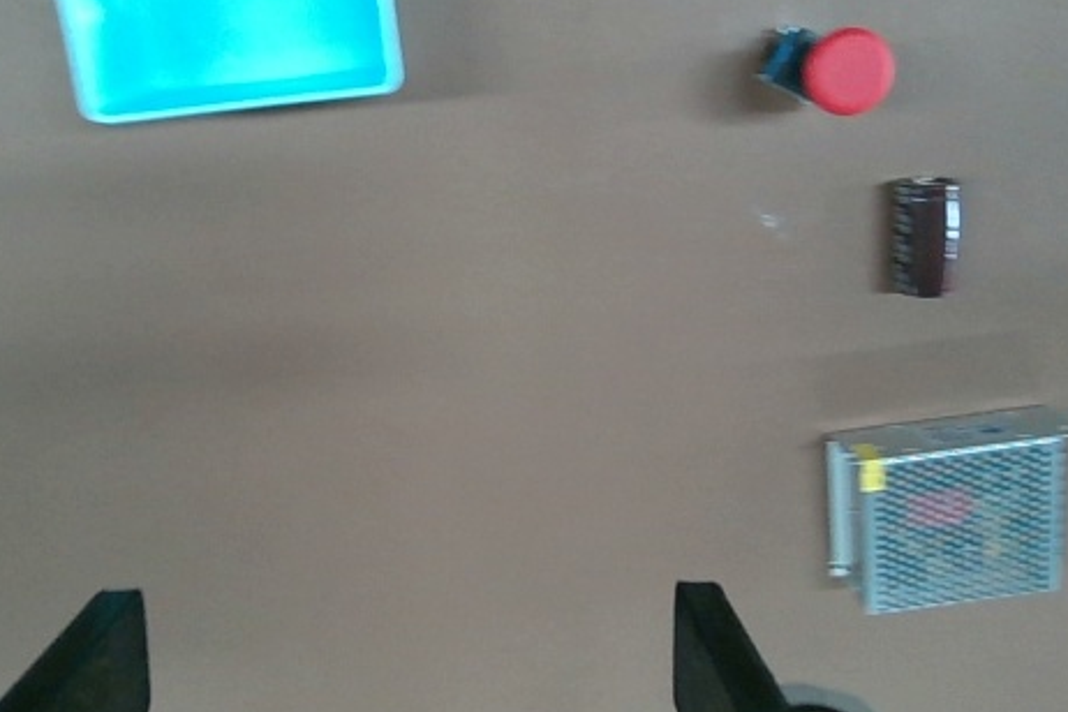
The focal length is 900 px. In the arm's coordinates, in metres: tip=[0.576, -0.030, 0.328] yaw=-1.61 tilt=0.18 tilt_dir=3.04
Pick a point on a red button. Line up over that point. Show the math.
Red button: pixel (851, 63)
Spot straight below the gripper: (459, 220)
Error right in the picture ≈ 0.177 m
Error up in the picture ≈ 0.084 m
Picture right, in the arm's axes = (cos(yaw), sin(yaw)) = (cos(-1.61), sin(-1.61)) = (-0.039, -0.999)
Picture up, in the arm's axes = (-sin(yaw), cos(yaw)) = (0.999, -0.039)
Move = error right × picture right + error up × picture up = 0.177 × (-0.039, -0.999) + 0.084 × (0.999, -0.039) = (0.077, -0.180) m
New position = tip + move = (0.576, -0.030) + (0.077, -0.180) = (0.653, -0.210) m
Length of the move = √(0.077² + (-0.180)²) = 0.196 m
Lined up before moving (within 0.02 m)? 0.196 ≥ 0.02, so no
